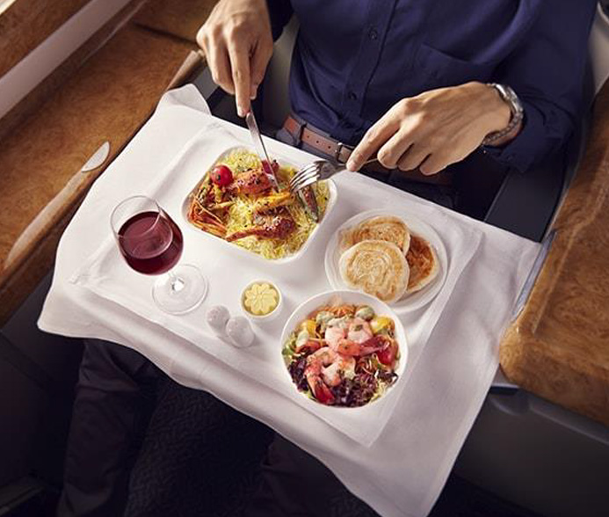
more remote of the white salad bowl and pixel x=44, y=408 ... Pixel x=44, y=408.
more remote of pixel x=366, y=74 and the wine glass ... Pixel x=366, y=74.
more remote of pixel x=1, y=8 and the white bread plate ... Pixel x=1, y=8.
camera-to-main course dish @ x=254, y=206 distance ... 44.2 in.
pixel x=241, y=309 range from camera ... 41.6 in.
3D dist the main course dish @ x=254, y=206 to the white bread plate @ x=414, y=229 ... 7.9 in.
